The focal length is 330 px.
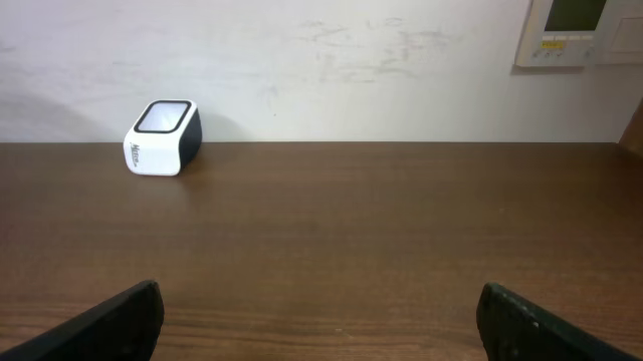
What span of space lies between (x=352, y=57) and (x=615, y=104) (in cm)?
50.4

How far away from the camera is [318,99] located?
0.600 meters

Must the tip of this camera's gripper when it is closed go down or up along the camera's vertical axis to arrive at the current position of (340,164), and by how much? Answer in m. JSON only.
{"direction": "up", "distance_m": 0.059}

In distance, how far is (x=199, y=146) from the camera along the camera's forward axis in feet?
1.946

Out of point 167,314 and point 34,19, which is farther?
point 34,19

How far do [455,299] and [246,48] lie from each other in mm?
490

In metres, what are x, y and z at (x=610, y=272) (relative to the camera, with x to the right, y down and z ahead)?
(0.302, 0.096, 0.334)

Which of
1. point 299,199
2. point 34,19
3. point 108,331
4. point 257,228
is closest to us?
point 108,331

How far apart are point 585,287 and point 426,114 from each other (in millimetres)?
380

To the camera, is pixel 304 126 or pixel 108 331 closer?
pixel 108 331

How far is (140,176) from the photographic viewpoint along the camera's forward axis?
0.513 metres

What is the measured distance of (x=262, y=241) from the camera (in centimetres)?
37.8

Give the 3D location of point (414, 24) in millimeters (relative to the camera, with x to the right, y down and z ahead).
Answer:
(158, -256, 536)

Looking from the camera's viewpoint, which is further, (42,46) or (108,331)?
(42,46)

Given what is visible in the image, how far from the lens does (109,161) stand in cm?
56.1

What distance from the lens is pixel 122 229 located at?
397 millimetres

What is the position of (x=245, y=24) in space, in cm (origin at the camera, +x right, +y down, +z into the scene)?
(-12.1, -25.6, 53.7)

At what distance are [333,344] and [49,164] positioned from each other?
57.8cm

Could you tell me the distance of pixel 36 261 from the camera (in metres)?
0.349

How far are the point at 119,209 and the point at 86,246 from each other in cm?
7.7

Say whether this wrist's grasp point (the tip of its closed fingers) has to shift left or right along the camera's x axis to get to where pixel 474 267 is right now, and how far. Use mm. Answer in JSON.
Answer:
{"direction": "right", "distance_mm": 163}

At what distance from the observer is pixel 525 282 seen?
0.321m

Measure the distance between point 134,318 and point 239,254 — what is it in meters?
0.284

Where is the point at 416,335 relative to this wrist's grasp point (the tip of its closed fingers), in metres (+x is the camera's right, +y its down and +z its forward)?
(0.082, 0.096, 0.176)

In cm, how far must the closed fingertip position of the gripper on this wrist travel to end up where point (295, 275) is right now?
24.5

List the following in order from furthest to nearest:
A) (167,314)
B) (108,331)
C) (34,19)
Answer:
(34,19) → (167,314) → (108,331)

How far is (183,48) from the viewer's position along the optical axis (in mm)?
556
